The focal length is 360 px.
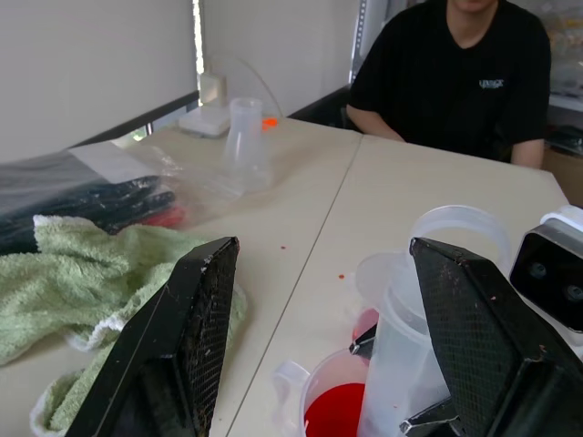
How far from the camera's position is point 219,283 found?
0.084 m

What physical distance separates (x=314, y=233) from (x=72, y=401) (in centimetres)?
32.9

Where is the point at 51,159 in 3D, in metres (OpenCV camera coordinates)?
(-0.308, -0.080, 0.464)

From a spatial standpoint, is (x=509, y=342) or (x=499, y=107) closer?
(x=509, y=342)

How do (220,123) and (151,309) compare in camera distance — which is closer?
(151,309)

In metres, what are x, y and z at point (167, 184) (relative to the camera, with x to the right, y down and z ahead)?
(-0.159, -0.048, 0.469)

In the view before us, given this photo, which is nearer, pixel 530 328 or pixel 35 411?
pixel 530 328

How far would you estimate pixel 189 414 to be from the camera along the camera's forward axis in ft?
0.214

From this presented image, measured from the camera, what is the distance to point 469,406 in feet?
0.236

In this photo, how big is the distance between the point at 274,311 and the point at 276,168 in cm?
32.4

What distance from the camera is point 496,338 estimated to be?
64 millimetres

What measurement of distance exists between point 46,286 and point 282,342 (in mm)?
227

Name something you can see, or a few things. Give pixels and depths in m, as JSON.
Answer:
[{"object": "black shirt", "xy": [465, 73], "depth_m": 0.919}]

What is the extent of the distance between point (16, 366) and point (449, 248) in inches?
14.12

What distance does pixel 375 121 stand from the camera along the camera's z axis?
40.20 inches

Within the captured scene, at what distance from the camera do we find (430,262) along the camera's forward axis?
93 mm

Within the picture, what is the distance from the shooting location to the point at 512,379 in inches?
2.38

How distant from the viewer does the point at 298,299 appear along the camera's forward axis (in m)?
0.399
